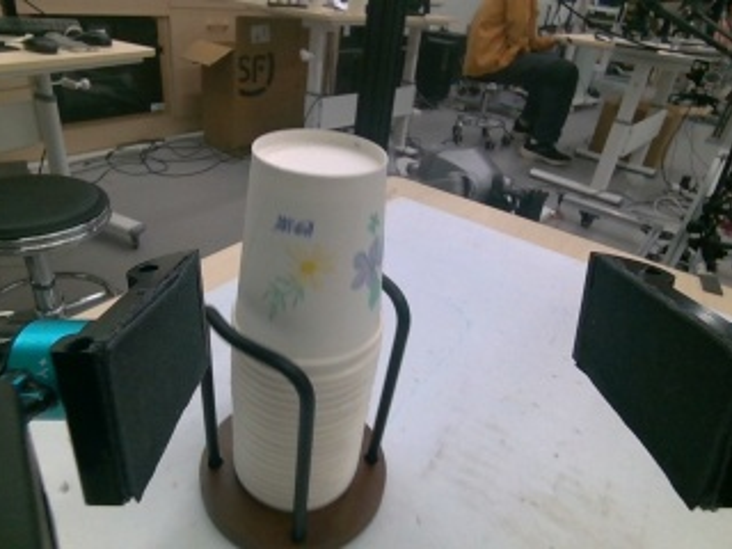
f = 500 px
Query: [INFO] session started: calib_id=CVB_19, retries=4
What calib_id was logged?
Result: CVB_19
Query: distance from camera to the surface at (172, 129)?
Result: 265 centimeters
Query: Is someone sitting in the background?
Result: Yes, a person is sitting in the background.
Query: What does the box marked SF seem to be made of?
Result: Cardboard
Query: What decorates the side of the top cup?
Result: Flowers and leaves
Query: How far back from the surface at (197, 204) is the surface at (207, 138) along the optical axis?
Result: 63 centimeters
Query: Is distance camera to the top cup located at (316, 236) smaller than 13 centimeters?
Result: no
